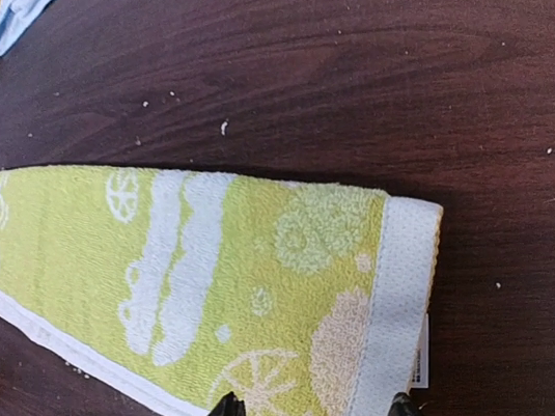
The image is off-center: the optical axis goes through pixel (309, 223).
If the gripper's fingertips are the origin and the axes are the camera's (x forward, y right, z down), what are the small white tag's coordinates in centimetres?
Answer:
(3.3, 4.2, 0.8)
